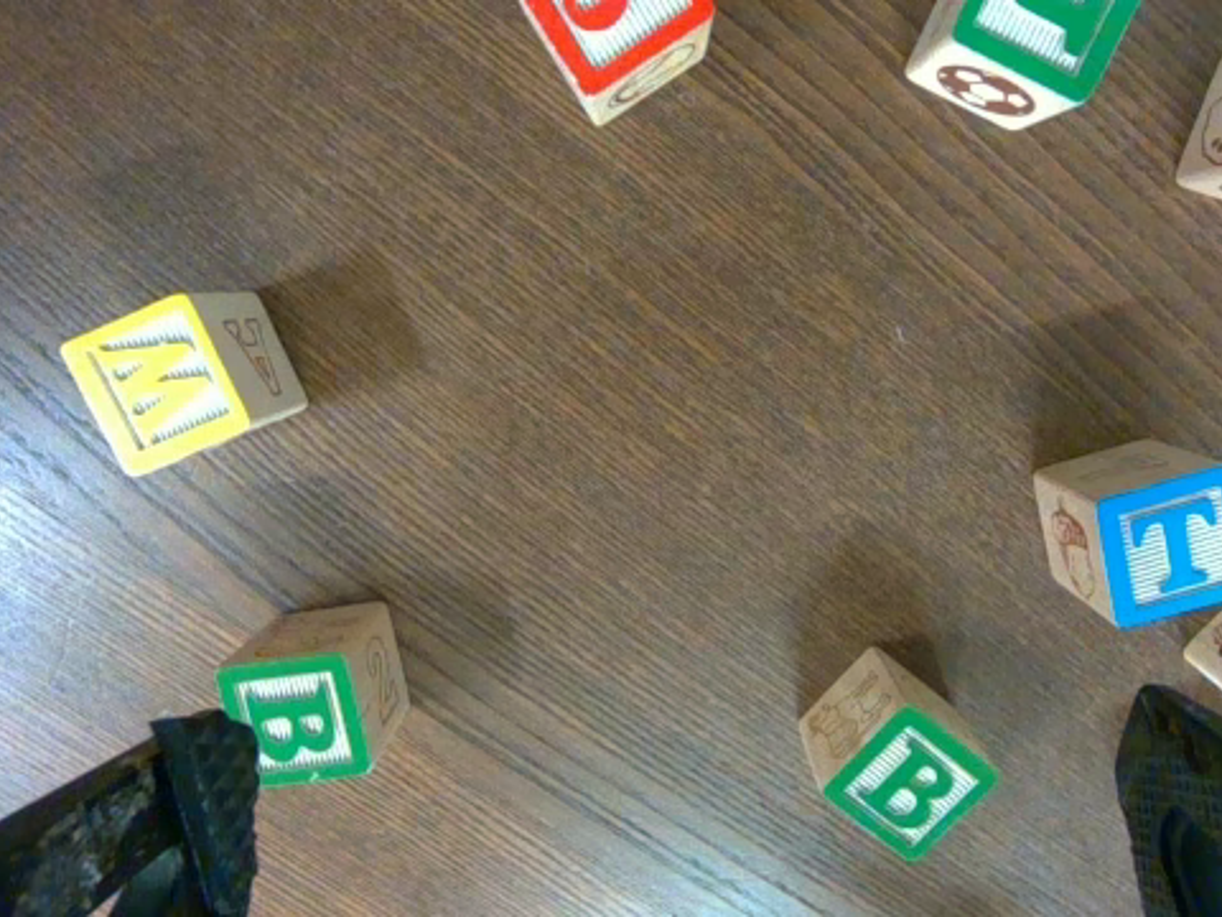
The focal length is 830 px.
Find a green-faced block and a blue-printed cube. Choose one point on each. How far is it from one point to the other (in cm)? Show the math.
Green-faced block: pixel (902, 767), depth: about 18.7 cm
Blue-printed cube: pixel (1139, 505), depth: about 17.4 cm
Gap in the image plane: about 7.6 cm
Depth gap = 18.7 - 17.4 = 1.3 cm
Straight-line distance = sqrt(gap in the image plane^2 + depth gap^2) = sqrt(7.6^2 + 1.3^2) = 7.7 cm
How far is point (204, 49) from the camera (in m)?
0.18
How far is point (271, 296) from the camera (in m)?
0.20
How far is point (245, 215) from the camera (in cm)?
19.2
